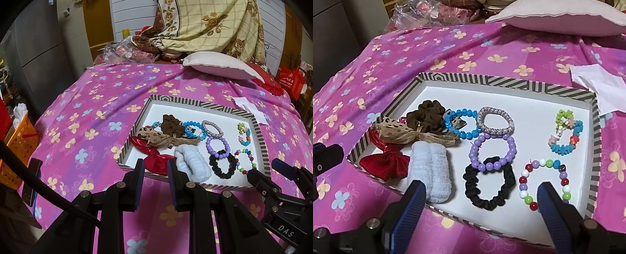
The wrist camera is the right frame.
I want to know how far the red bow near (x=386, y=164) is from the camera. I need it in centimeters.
25.1
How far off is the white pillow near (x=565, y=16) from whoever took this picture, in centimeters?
37.4
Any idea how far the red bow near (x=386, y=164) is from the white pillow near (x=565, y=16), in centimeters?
48.2
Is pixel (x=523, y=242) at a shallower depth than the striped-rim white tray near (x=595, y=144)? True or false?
True
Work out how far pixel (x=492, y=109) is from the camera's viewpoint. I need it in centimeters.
30.8
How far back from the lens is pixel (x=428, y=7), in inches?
33.3
